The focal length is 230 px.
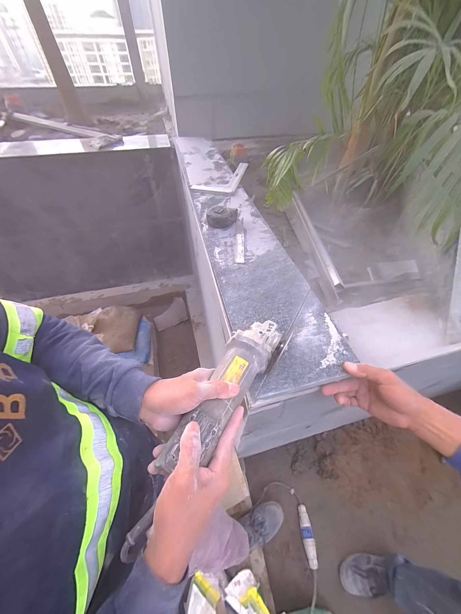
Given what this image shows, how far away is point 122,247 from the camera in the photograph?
1.661 meters

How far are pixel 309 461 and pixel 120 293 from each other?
1778 millimetres

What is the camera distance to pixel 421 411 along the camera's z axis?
36.5cm

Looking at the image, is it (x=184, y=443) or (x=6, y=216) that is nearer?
(x=184, y=443)

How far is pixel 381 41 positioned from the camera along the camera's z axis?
665 millimetres

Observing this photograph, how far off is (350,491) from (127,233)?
1.994 metres

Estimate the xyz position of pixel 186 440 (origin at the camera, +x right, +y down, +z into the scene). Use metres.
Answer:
(-0.049, 0.152, 0.257)

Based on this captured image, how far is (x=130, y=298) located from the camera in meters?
1.934

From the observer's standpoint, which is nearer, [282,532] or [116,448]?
[116,448]

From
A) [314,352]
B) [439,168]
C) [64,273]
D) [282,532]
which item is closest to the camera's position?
[314,352]

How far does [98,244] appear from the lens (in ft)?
5.322

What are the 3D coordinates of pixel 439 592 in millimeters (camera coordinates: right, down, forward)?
(596, 816, 648)

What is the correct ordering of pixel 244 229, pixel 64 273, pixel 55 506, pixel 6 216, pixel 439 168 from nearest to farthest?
1. pixel 55 506
2. pixel 439 168
3. pixel 244 229
4. pixel 6 216
5. pixel 64 273

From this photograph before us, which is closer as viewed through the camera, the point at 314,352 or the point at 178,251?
the point at 314,352

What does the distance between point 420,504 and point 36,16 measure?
10.146ft

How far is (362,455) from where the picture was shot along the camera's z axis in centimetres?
125.9

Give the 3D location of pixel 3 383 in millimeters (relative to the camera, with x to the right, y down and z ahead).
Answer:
(-214, 73, 215)

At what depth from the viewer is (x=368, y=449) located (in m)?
1.298

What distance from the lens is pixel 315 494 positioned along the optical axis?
1139mm

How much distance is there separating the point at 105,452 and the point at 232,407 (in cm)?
16.2

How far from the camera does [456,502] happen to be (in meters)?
1.144

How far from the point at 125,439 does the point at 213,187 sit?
86.8 cm

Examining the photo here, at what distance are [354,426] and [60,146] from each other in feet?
8.106
